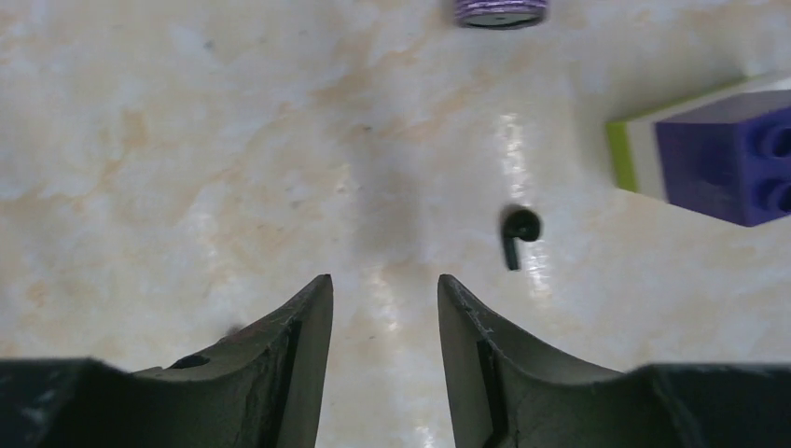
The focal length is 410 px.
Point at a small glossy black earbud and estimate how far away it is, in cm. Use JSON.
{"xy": [522, 221], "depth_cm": 19.3}
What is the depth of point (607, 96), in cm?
18.3
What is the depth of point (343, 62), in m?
0.19
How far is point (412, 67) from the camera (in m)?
0.18
